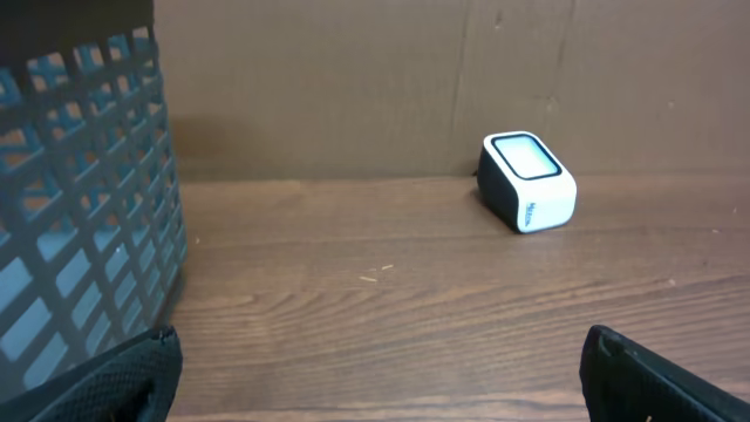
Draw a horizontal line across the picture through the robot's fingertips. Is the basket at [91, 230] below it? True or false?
false

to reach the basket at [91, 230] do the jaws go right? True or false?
false

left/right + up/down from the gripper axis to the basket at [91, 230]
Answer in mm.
left 159 mm, down 29 mm

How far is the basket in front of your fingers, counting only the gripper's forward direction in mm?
113 mm

